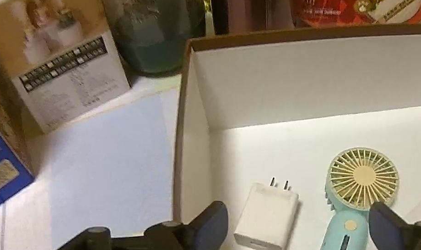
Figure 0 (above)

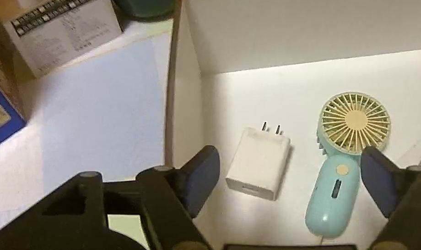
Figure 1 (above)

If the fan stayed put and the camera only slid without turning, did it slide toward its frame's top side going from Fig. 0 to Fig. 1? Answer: No
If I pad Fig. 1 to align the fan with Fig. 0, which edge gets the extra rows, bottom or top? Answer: Top
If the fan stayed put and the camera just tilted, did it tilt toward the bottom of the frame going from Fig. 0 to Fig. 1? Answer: Yes
